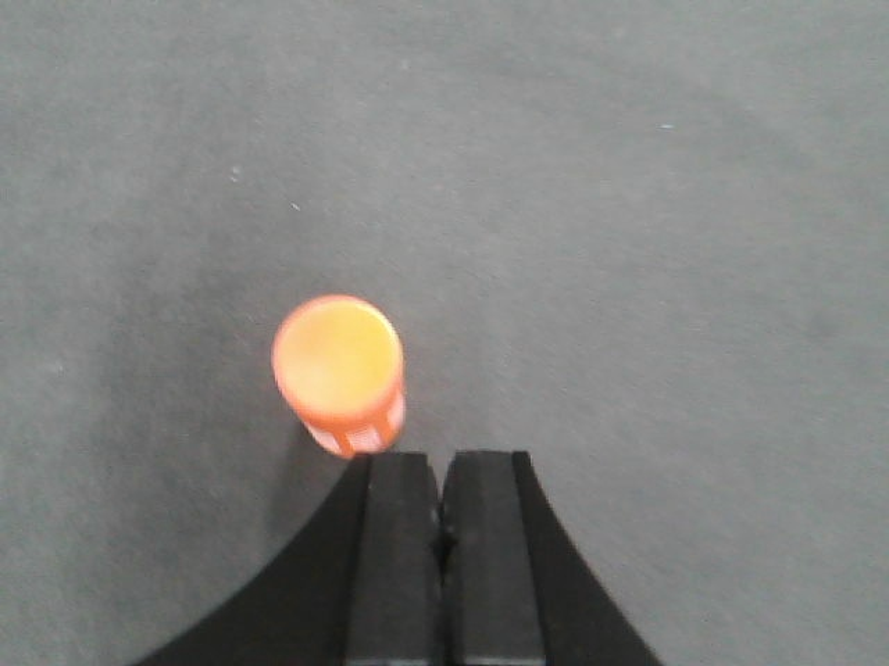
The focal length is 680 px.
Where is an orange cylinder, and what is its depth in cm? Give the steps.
Location: (338, 357)
Edge pixels: (275, 376), (403, 376)
Apparent size = 403 - 275 = 128 px
Real size ≈ 4.6 cm
Distance = focal length * real size / apparent size = 680 * 4.6 / 128 = 24.4 cm
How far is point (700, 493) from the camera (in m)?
0.30
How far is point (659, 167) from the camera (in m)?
0.37
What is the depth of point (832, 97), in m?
0.38
